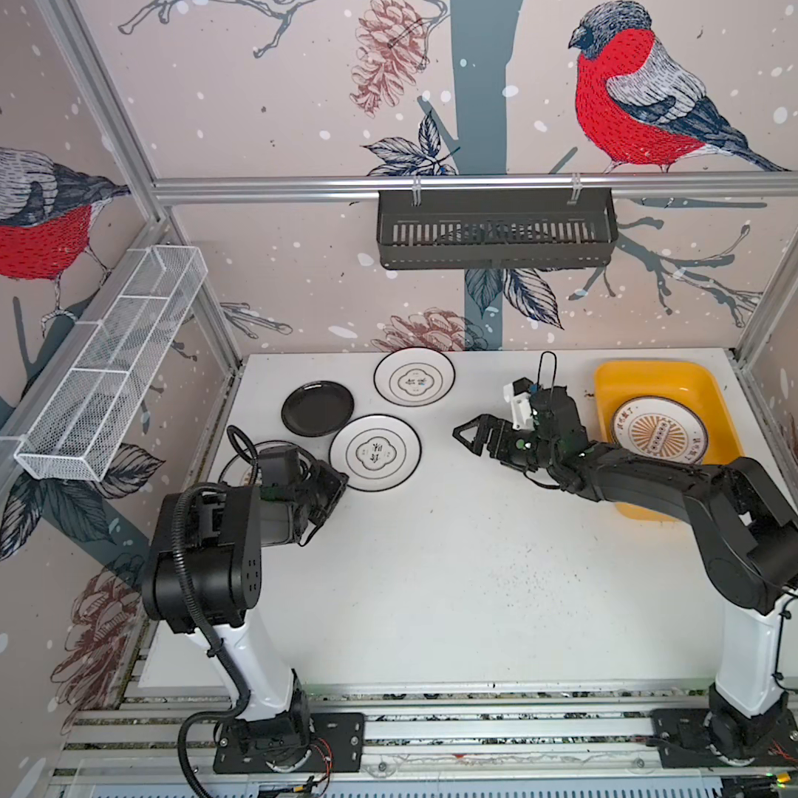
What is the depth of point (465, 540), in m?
0.951
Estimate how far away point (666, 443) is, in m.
1.026
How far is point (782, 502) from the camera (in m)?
0.546
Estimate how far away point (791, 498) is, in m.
1.000
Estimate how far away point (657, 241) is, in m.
1.055
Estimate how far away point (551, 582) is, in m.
0.893
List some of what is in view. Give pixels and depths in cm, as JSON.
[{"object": "small black plate", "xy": [317, 408], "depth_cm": 112.7}, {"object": "black hanging wire basket", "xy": [546, 234], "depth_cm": 106.6}, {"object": "white plate", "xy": [406, 377], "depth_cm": 118.4}]
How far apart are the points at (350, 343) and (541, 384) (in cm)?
54.3
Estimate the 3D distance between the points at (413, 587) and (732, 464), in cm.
54.2
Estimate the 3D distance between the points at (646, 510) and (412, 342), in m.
0.739
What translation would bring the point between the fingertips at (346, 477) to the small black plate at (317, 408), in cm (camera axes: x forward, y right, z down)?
11.3, -8.5, -13.0
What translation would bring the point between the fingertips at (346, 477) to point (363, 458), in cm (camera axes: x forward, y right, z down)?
3.0, 2.7, -3.3
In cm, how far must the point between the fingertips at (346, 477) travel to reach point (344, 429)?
10.5
